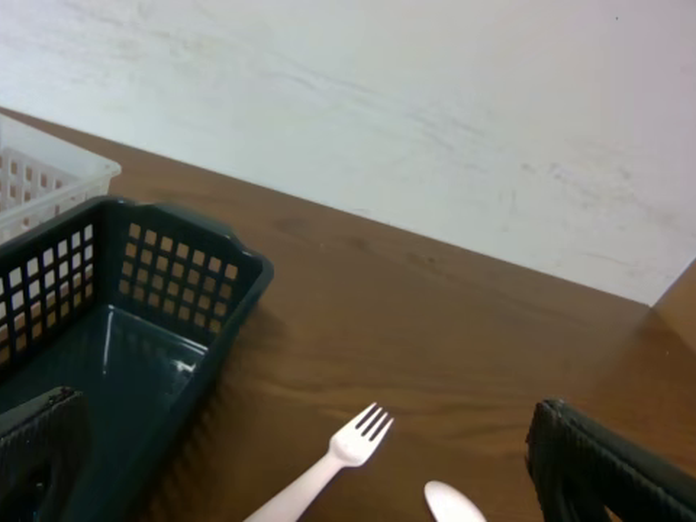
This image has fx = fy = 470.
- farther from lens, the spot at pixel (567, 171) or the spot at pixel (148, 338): the spot at pixel (567, 171)
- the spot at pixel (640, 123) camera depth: 59 cm
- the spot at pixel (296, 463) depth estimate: 29 cm
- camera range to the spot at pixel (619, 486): 7 cm
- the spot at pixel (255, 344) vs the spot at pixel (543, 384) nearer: the spot at pixel (255, 344)
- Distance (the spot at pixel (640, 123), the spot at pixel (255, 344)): 53 cm
